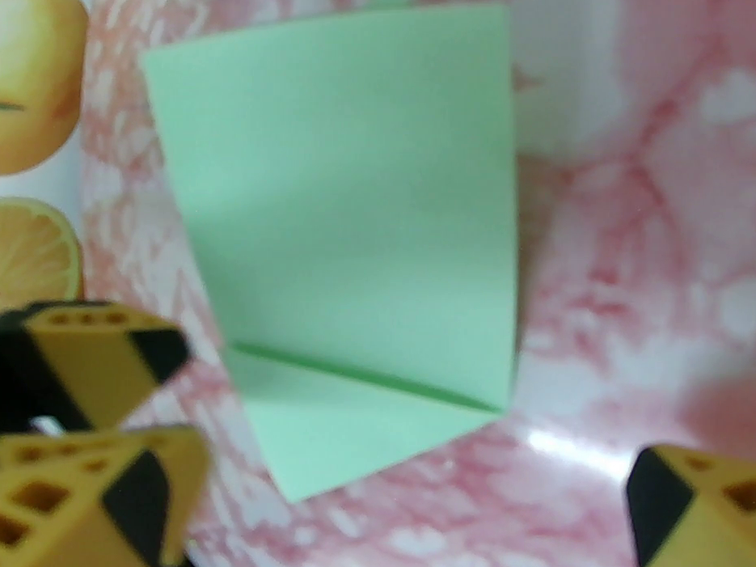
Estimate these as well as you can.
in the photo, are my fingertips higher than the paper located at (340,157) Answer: no
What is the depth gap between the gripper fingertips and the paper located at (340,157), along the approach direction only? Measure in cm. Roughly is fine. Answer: 6 centimeters
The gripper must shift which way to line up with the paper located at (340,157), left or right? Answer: left
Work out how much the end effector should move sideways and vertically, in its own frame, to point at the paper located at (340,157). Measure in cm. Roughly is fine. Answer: left 2 centimeters, up 4 centimeters
